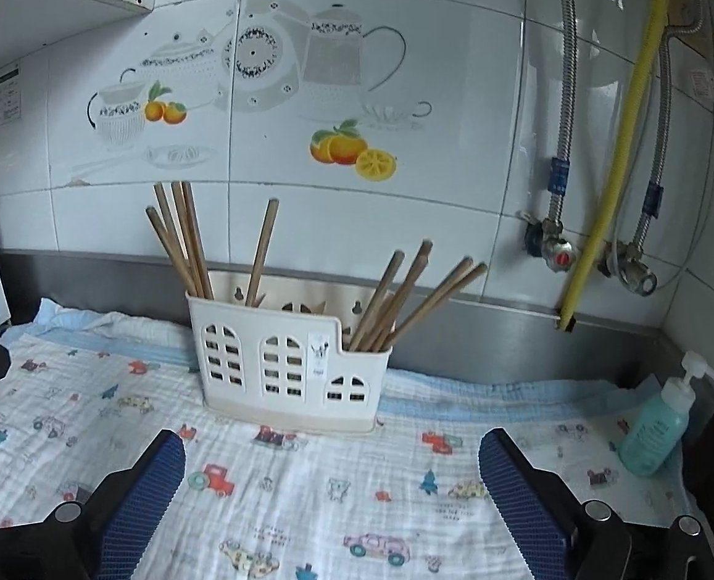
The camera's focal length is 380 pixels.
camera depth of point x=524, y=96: 14.5 inches.
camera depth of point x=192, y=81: 15.1 inches.
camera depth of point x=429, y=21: 13.5 inches.
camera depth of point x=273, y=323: 12.6 inches.
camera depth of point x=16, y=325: 18.3 inches.
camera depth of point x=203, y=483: 11.5 inches.
